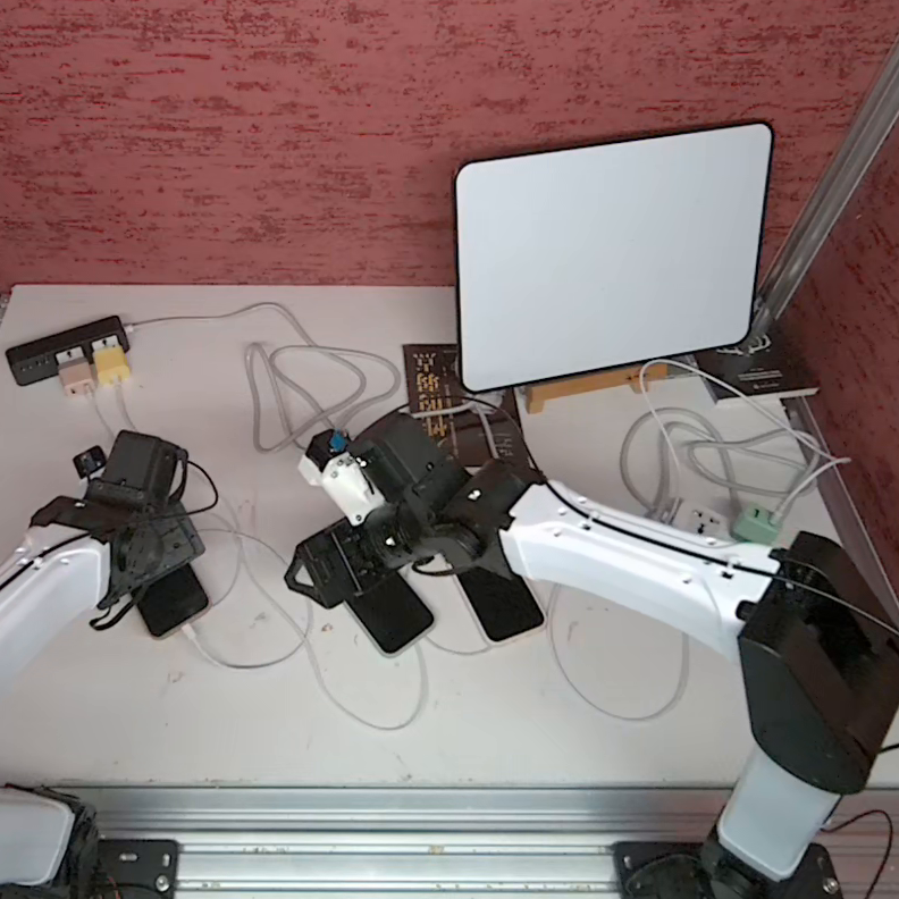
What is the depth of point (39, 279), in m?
1.253
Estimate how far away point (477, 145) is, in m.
1.062
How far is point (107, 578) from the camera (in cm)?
62.6
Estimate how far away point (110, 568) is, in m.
0.629
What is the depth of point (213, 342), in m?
1.167
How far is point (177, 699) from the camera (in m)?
0.874
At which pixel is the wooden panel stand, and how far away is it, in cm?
(633, 378), 107.7 cm
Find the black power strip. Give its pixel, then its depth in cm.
(35, 360), 111.8 cm
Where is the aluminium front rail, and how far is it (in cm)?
(288, 867), 76.4 cm
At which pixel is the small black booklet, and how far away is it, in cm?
(767, 366), 115.1 cm
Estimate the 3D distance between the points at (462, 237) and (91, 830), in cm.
70.8
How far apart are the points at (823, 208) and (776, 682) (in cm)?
86.9
